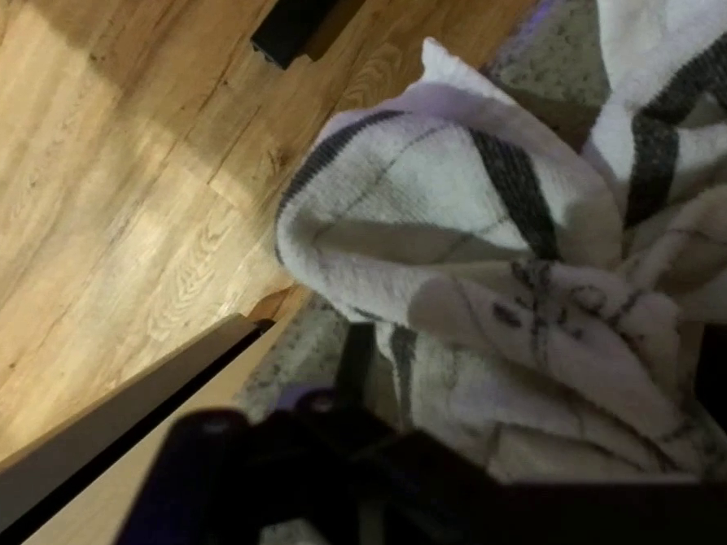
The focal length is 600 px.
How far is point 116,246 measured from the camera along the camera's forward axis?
119.1 cm

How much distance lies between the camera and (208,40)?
1.085 meters

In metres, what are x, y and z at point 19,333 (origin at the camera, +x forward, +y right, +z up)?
(1.265, -0.681, -0.123)

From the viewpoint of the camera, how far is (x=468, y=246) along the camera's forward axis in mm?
159

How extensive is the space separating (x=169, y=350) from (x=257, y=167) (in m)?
0.407

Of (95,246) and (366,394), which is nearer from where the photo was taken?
(366,394)

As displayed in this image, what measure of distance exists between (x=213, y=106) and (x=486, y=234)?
3.404 feet

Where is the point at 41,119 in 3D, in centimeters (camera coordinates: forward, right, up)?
(116.6, -58.8, 28.2)

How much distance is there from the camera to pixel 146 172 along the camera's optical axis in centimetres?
115.1

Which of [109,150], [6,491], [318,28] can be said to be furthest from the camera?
[109,150]

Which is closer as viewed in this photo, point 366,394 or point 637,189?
point 366,394

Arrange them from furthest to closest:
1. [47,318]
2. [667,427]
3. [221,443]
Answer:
1. [47,318]
2. [667,427]
3. [221,443]

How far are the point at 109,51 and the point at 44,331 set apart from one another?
1.832 feet

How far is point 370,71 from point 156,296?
0.591 m

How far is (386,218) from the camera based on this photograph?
0.163m

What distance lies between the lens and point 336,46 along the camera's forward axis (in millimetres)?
1065

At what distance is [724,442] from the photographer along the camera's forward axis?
0.141 meters

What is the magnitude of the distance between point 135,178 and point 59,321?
1.102 feet

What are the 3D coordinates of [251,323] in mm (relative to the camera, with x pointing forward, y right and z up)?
(1077, -194, -90)

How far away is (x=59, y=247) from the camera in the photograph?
3.974 feet

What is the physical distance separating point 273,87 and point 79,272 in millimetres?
524

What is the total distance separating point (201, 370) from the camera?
0.829 metres

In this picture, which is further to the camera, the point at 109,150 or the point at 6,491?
the point at 109,150
